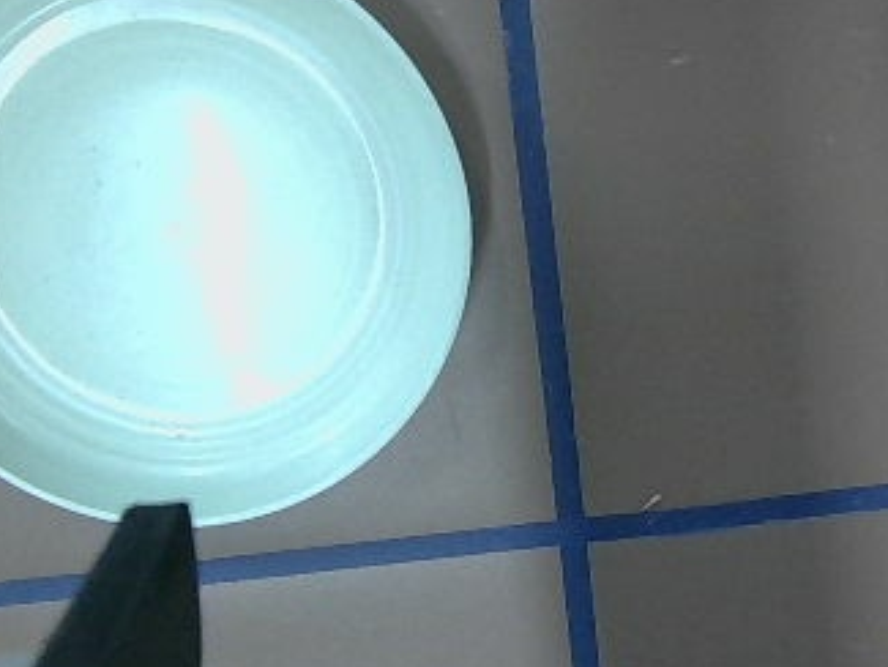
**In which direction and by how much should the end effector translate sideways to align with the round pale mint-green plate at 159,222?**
Just about 12.6 cm left.

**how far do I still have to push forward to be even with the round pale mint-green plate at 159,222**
The round pale mint-green plate at 159,222 is 26.3 cm ahead.

